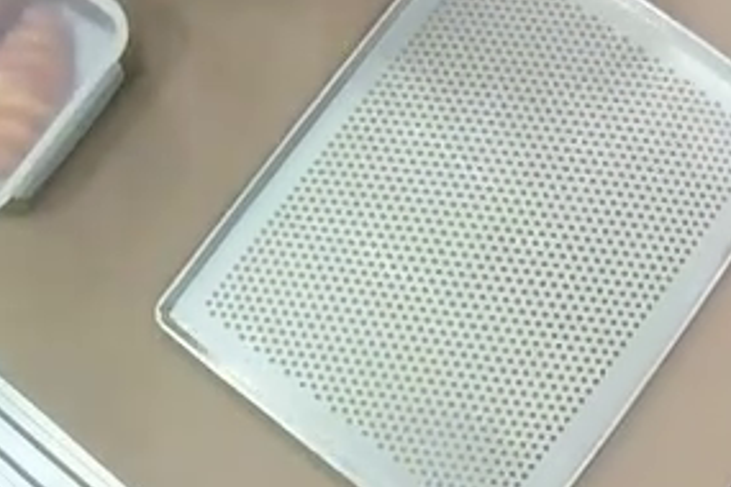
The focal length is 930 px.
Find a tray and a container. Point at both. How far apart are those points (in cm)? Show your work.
Tray: at (498, 216), depth ~ 64.2 cm
Container: at (26, 73), depth ~ 70.4 cm
Offset in the image plane ~ 37.4 cm
Depth offset = 70.4 - 64.2 = 6.2 cm
Straight-line distance = sqrt(offset in the image plane**2 + depth offset**2) = sqrt(37.4**2 + 6.2**2) = 37.9 cm
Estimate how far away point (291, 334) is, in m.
0.657
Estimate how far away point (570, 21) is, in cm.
65.1
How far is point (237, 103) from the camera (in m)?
0.690
